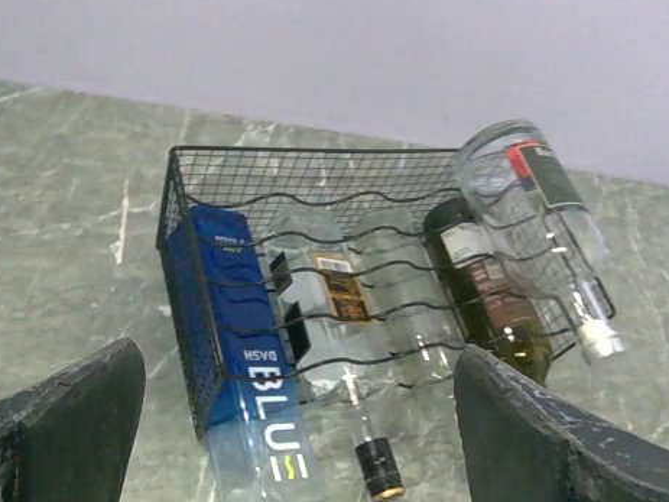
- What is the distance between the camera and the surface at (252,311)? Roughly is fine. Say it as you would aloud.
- fifty-three centimetres
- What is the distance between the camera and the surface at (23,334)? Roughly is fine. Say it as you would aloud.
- fifty-two centimetres
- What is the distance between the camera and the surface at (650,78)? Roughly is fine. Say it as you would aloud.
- eighty centimetres
